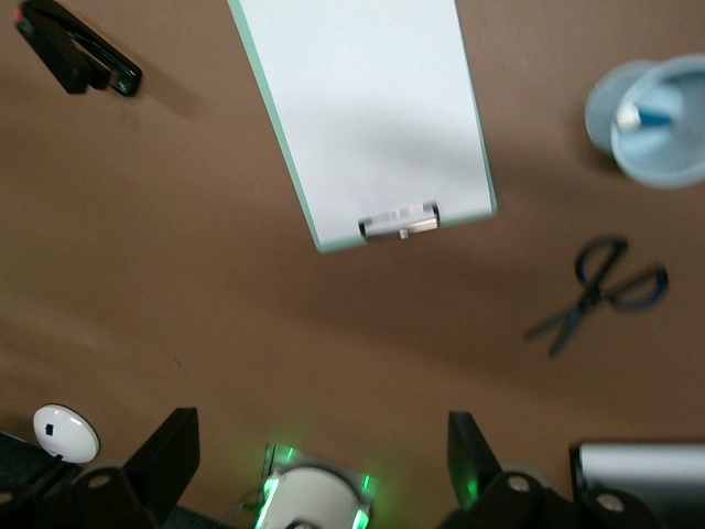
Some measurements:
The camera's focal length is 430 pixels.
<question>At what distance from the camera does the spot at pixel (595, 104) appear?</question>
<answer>15.4 inches</answer>
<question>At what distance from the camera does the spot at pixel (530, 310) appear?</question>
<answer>20.0 inches</answer>
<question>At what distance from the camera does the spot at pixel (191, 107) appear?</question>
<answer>20.0 inches</answer>
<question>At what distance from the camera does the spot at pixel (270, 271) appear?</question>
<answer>22.6 inches</answer>
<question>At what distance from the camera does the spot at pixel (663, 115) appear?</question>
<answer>15.3 inches</answer>
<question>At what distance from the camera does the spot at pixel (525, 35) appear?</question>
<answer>15.8 inches</answer>
